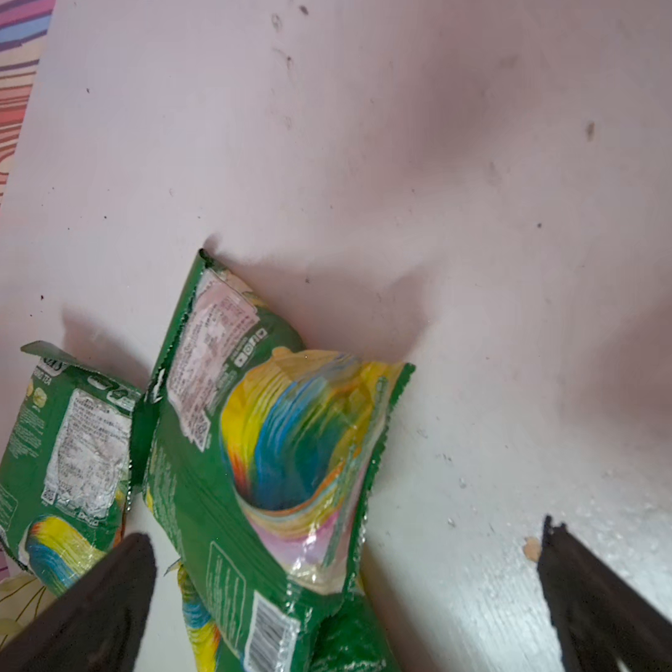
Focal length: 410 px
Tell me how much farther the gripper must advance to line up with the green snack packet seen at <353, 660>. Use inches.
0.8 in or so.
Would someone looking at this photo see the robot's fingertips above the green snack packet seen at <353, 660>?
Yes.
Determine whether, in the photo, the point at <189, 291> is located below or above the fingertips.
The point at <189, 291> appears above the fingertips in the photo.
